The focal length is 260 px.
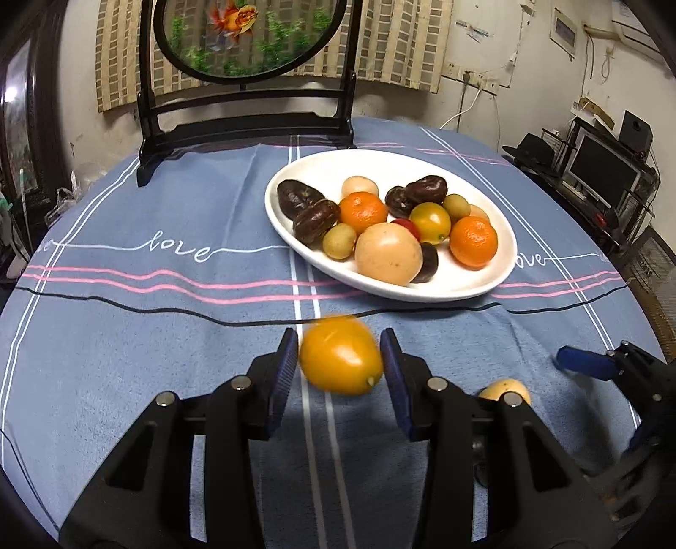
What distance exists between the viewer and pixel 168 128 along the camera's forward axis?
32.92 inches

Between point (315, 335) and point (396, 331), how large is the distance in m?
0.083

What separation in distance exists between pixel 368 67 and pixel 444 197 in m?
0.883

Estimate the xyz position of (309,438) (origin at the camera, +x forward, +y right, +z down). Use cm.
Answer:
(11.9, -1.5, 9.3)

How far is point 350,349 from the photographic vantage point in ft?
0.330

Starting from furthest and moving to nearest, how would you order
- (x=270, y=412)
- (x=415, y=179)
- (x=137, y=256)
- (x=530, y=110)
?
(x=530, y=110) > (x=415, y=179) > (x=137, y=256) > (x=270, y=412)

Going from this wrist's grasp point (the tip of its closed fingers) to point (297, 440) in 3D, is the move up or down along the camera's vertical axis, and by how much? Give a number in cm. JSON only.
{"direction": "down", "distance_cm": 5.9}

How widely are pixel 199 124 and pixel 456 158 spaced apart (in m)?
0.464

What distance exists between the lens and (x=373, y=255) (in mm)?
159

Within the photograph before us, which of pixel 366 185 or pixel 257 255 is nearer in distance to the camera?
pixel 257 255

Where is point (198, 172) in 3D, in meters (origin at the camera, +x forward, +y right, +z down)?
(0.317, -0.200, -0.137)

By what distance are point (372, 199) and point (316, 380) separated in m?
0.160

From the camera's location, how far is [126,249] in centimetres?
19.5

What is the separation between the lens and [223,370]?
138 mm

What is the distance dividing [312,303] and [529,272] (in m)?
0.236

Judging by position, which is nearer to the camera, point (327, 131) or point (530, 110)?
point (327, 131)

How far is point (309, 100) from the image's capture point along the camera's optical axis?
891mm

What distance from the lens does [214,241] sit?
0.218 meters

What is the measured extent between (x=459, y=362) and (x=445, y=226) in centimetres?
11.6

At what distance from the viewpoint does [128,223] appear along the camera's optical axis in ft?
0.741

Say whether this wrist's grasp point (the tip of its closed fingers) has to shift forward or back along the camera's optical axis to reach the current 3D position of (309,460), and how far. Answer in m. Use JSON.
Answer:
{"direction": "back", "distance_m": 0.021}

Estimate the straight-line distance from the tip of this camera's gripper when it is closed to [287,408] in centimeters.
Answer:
5.3

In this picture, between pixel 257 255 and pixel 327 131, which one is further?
pixel 327 131

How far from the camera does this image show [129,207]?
0.249 meters

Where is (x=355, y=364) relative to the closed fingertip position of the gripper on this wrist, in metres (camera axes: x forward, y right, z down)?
(-0.032, 0.007, 0.004)

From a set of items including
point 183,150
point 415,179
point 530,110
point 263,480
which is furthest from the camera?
point 530,110

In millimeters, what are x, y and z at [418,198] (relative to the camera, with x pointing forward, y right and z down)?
(233, 77, -66)
